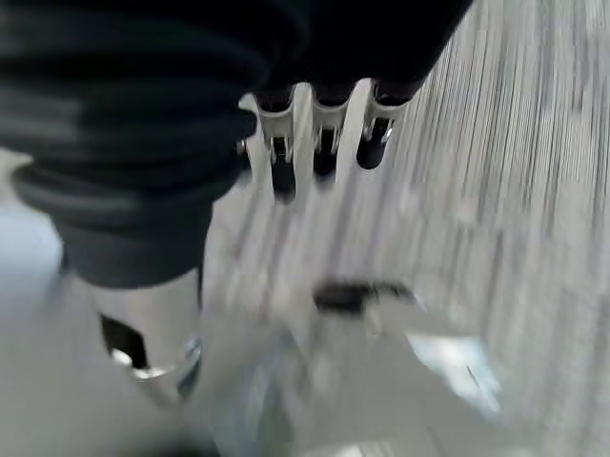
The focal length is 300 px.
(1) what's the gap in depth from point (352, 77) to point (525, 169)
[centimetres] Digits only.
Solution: 48.4
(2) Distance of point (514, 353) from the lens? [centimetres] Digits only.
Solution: 51.1
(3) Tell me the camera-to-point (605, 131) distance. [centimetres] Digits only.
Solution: 56.0
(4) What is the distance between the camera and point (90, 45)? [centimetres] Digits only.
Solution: 3.5
